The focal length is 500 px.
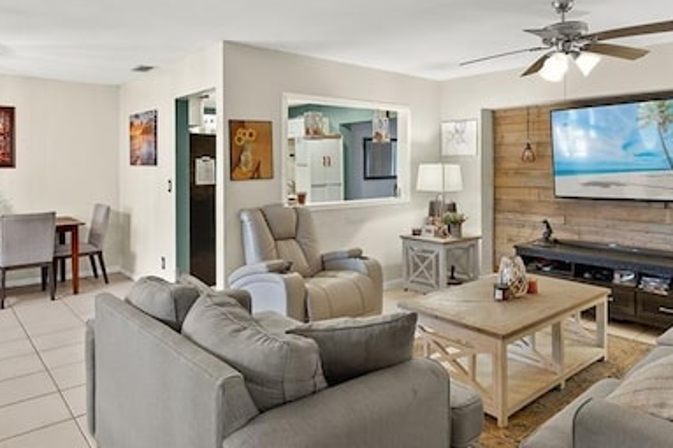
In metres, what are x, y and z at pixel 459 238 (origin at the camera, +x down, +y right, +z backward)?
(0.13, 1.30, -5.15)

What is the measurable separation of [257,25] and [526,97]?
2.89m

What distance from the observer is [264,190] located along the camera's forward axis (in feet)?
14.7

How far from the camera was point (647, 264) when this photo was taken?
3.91 metres

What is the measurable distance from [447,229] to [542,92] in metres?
1.71

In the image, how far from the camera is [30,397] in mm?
3117

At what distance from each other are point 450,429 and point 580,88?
12.7 ft

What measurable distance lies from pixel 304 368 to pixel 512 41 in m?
3.58

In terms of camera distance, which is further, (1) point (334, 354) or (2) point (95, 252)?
(2) point (95, 252)

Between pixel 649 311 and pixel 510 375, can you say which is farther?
pixel 649 311

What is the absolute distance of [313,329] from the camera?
175 centimetres

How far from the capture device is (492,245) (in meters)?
5.66

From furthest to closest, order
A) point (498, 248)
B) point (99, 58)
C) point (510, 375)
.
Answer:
point (498, 248) → point (99, 58) → point (510, 375)

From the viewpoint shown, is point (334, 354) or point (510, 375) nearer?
point (334, 354)

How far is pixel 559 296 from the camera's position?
321 cm

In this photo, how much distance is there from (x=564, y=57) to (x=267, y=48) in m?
2.58

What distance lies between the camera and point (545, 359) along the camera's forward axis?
3.08 metres

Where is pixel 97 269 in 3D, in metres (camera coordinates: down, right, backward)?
(0.52, -2.88, -6.33)

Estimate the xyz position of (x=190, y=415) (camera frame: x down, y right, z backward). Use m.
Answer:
(0.55, -0.42, -1.55)

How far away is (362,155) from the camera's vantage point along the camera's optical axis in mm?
6987

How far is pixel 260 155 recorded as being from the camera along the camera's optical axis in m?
4.39

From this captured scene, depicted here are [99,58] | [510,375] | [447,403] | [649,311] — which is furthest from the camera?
[99,58]

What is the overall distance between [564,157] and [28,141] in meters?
5.87
